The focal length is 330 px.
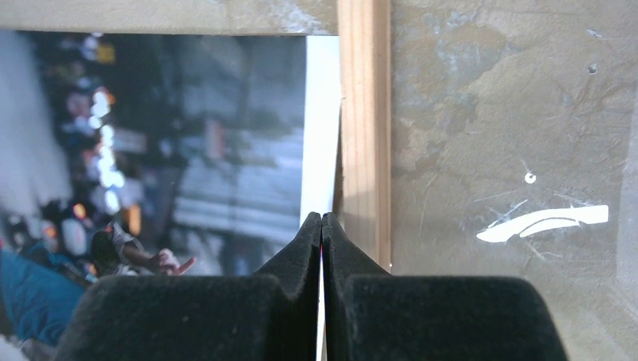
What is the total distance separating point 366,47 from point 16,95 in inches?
8.75

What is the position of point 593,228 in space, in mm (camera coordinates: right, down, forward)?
(118, 18, 142)

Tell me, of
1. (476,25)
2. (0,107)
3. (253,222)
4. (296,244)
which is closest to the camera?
(296,244)

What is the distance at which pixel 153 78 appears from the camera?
17.6 cm

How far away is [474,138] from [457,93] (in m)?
0.022

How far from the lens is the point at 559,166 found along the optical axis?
0.140m

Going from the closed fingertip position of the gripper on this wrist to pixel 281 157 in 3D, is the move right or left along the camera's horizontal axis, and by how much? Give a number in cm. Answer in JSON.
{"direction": "left", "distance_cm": 2.1}

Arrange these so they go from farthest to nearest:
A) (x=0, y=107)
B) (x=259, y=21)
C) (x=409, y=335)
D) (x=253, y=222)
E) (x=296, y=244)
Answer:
(x=0, y=107) > (x=253, y=222) > (x=259, y=21) > (x=296, y=244) > (x=409, y=335)

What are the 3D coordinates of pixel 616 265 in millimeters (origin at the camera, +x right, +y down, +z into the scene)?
(129, 35, 143)

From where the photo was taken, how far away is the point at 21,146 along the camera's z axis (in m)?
0.212

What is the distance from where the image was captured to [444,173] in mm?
152

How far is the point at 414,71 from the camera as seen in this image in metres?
0.145

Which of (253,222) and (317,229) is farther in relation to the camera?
(253,222)

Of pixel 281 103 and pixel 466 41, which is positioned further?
pixel 281 103

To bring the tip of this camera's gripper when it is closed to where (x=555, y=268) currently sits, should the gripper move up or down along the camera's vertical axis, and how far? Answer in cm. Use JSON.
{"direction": "down", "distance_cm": 2.3}

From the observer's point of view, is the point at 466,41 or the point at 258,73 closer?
the point at 466,41

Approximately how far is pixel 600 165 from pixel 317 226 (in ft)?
0.399

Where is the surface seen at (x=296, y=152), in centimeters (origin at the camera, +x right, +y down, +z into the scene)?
(-1.5, -1.7, 16.5)

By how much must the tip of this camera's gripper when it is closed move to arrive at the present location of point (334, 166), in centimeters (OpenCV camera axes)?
(0.6, -2.5, 1.2)

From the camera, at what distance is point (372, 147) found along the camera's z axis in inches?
5.54

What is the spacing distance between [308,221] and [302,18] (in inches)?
3.76

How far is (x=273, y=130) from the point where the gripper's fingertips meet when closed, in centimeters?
5.2

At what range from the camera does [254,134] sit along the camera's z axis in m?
0.169

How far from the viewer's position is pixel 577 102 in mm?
132

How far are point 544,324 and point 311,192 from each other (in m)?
0.140

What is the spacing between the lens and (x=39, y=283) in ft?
0.787

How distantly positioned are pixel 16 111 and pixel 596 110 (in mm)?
316
